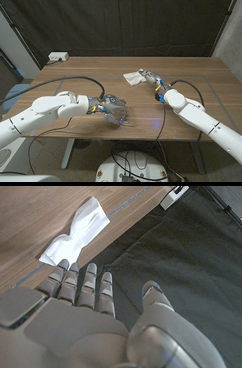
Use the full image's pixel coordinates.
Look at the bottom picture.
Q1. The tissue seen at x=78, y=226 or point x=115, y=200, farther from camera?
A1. point x=115, y=200

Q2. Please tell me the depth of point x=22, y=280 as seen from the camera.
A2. 235mm

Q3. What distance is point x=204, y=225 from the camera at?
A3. 796mm

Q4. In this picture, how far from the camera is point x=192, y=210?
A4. 796mm

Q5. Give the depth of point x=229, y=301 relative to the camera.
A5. 732mm

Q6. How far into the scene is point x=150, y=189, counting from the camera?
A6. 434mm

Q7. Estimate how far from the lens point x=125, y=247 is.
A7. 630mm

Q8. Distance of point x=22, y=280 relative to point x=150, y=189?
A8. 434mm

